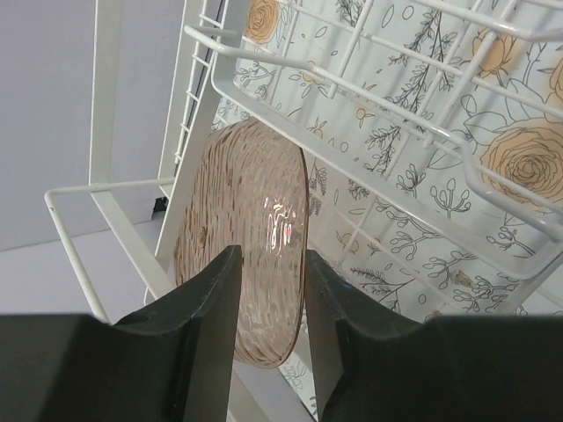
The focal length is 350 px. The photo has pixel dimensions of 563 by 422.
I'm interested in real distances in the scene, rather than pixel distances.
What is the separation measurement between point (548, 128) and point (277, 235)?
0.125m

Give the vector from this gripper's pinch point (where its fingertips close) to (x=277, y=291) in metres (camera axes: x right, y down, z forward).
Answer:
(0.003, 0.017, 0.008)

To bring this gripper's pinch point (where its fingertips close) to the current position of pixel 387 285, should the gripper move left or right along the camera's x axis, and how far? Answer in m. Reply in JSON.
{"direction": "right", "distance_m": 0.072}

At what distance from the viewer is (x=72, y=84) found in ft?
0.908

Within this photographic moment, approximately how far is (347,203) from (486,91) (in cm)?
9.8

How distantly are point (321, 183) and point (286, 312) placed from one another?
0.108m

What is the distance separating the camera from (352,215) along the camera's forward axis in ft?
0.736

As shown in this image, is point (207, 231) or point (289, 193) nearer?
point (289, 193)

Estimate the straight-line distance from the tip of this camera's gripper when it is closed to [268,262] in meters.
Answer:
0.010

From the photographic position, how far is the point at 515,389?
0.030 metres

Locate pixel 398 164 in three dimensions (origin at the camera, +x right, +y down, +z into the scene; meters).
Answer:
(0.071, -0.028, 0.197)

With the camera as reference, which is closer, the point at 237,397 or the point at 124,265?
the point at 237,397

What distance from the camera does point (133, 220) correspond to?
42.7 centimetres

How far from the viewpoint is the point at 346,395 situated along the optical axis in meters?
0.064

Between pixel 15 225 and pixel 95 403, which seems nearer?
pixel 95 403

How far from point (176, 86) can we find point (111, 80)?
0.233 feet

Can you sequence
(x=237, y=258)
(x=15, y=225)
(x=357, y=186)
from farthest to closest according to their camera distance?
(x=15, y=225)
(x=357, y=186)
(x=237, y=258)

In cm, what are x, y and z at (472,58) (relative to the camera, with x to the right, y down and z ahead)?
(9.4, -7.4, 16.1)

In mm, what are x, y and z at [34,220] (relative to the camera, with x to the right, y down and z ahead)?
(-238, 6, 339)

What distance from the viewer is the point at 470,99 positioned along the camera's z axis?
16.5cm

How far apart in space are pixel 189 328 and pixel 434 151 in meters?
0.163

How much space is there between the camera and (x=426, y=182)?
0.612ft

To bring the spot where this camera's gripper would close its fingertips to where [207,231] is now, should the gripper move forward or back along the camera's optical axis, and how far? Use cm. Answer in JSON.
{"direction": "forward", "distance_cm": 3.6}

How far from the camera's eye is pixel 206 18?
0.228 m

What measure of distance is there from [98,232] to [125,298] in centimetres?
9.6

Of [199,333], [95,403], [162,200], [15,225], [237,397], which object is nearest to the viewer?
[95,403]

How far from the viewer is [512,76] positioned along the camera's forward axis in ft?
0.497
